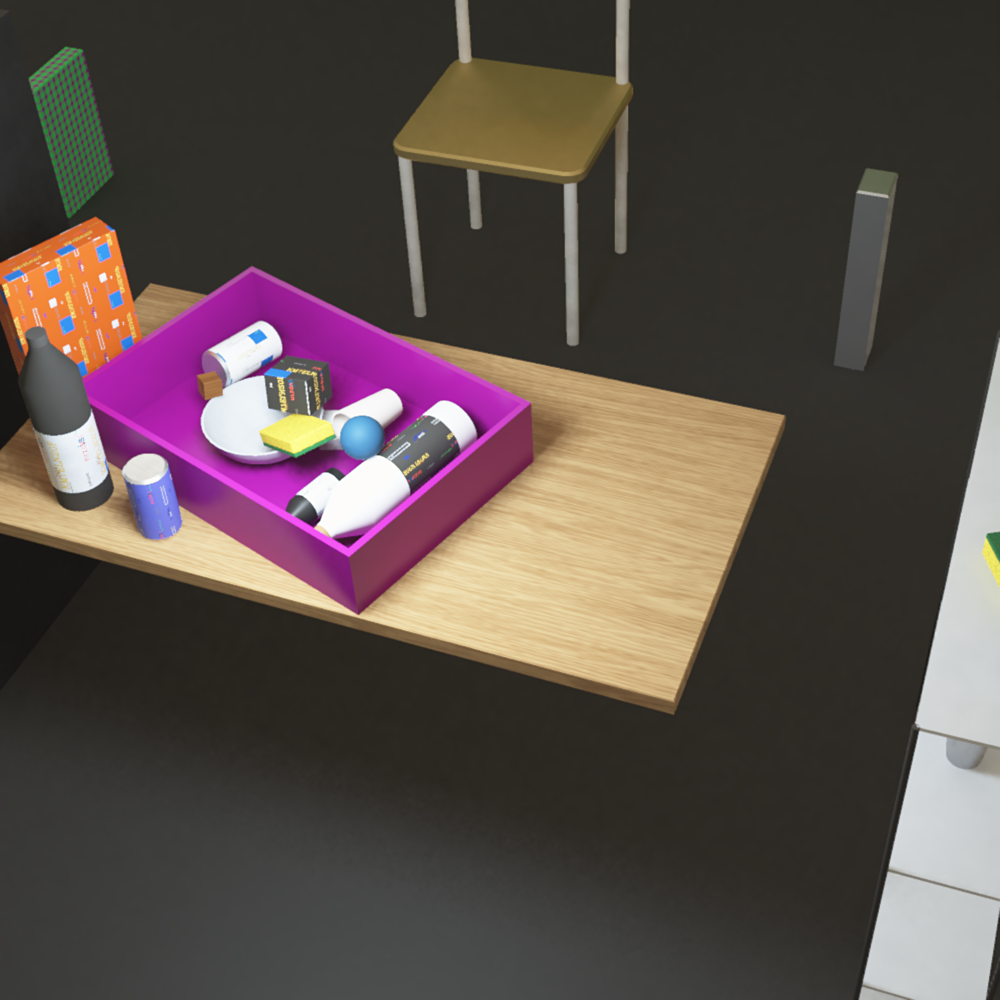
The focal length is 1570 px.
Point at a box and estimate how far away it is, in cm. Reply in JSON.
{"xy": [298, 385], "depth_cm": 238.7}
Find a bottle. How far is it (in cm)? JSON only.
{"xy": [397, 471], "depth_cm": 232.1}
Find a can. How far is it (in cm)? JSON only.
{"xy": [243, 353], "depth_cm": 251.1}
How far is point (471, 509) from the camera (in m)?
2.354
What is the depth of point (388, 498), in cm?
230.6
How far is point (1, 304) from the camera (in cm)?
236.0
